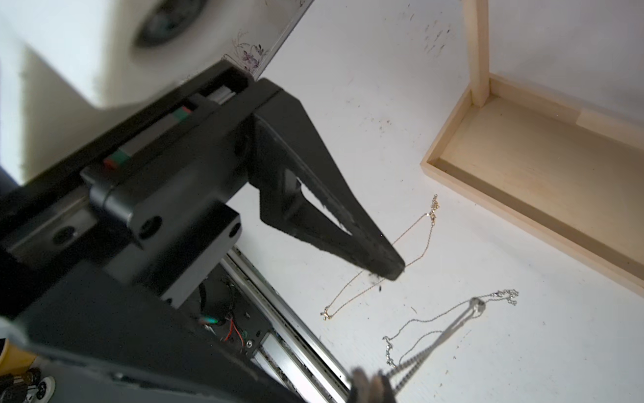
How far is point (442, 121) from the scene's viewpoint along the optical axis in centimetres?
47.3

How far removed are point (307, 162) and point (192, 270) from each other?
65 millimetres

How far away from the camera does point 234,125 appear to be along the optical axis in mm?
125

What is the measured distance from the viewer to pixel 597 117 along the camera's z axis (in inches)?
10.09

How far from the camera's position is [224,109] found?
0.13 meters

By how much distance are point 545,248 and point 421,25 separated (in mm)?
381

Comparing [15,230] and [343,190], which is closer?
[15,230]

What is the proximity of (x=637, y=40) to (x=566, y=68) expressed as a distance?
0.287 ft

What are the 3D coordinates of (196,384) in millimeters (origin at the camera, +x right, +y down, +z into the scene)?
(-32, 44, 91)

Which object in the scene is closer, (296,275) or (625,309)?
(625,309)

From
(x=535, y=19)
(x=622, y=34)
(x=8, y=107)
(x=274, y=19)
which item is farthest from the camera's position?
(x=274, y=19)

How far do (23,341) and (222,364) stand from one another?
1.68 inches

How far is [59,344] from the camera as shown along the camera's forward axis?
85 mm

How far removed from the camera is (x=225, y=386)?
0.09 m

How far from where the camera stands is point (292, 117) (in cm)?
13.3

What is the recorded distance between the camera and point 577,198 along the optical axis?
36.4 centimetres

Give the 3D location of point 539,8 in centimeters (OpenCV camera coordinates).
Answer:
(32.3, -26.7, 45.2)

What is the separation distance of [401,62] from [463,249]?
0.30 metres

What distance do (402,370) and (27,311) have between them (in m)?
0.40

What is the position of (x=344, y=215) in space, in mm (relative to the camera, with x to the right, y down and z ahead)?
(10, 5, 129)

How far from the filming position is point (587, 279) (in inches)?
13.37

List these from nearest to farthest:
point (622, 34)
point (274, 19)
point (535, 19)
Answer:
point (622, 34) < point (535, 19) < point (274, 19)

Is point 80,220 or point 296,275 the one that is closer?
point 80,220
